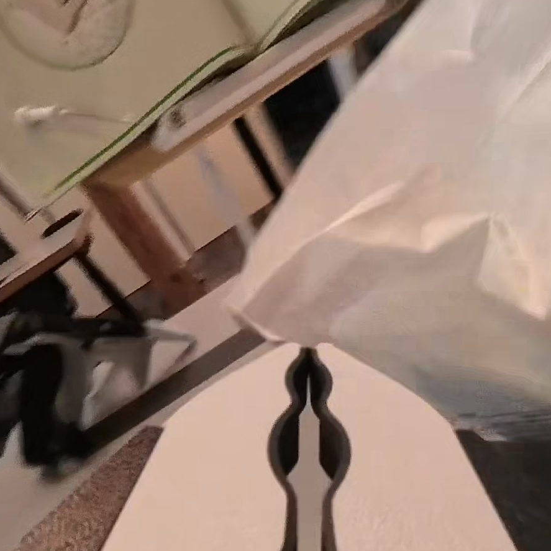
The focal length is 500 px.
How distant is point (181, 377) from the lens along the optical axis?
0.431m

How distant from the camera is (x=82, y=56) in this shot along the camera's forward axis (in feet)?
1.171

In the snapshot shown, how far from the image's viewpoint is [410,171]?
0.440 feet

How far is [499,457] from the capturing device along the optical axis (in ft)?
0.269

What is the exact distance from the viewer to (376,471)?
8.0 centimetres

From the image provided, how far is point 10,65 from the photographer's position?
0.351 metres

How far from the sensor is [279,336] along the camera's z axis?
172 mm

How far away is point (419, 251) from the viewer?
12.5 centimetres
